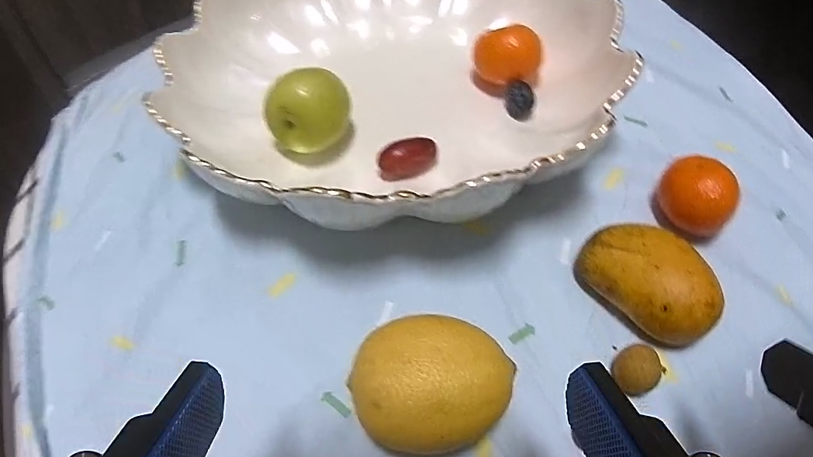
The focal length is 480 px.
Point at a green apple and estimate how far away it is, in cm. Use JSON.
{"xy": [307, 101], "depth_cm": 24.2}
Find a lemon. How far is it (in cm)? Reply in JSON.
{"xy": [428, 381], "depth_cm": 15.4}
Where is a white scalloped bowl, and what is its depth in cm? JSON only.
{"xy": [393, 13], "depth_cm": 34.2}
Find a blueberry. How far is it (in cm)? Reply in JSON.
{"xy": [518, 97], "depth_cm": 26.8}
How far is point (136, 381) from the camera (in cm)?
20.5
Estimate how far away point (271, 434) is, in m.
0.190
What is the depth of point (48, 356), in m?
0.209
